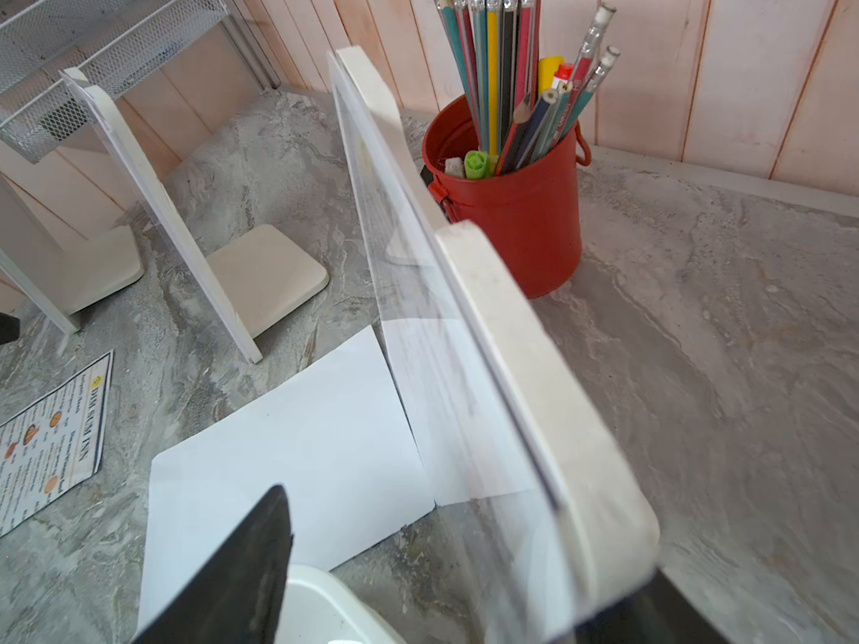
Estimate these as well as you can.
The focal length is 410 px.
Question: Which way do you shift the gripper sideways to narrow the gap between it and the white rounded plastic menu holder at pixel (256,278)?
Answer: left

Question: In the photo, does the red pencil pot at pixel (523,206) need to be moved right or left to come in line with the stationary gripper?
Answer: left

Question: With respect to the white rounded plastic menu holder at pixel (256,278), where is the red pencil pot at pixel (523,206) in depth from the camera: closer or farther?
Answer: closer

